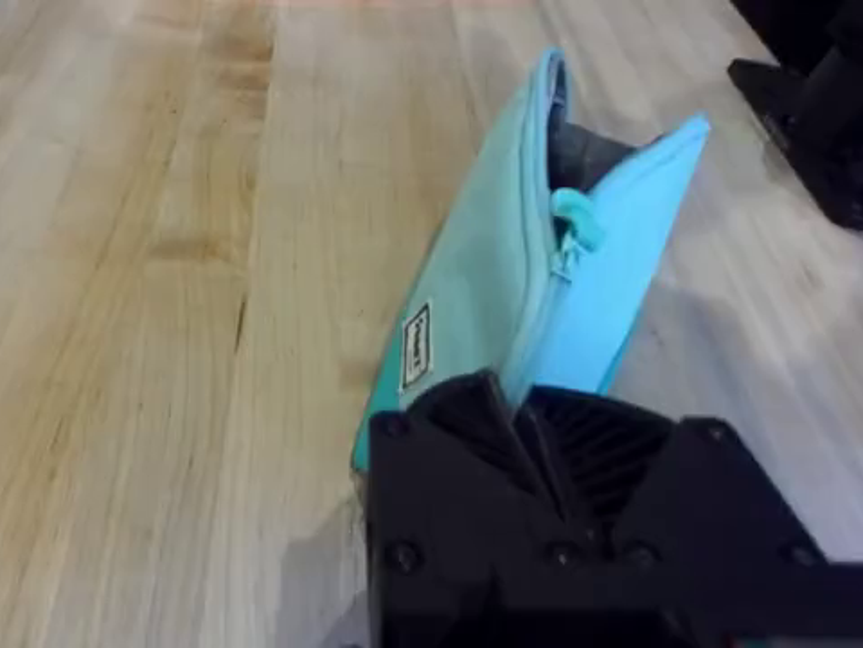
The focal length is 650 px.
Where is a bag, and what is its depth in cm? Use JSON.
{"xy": [520, 308], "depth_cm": 21.1}
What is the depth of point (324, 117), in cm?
40.1
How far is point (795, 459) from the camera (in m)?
0.306
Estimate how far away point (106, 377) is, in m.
0.262
